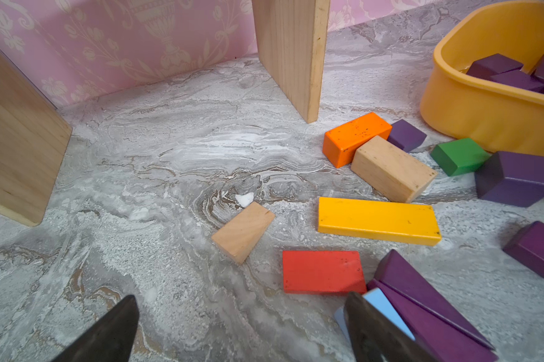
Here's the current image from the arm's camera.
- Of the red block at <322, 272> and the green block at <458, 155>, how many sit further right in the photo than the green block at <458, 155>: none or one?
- None.
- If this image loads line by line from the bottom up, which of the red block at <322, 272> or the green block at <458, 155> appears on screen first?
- The red block.
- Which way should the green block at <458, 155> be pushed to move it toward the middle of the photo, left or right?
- Left.
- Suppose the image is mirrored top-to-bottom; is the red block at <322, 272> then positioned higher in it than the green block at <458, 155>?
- Yes.
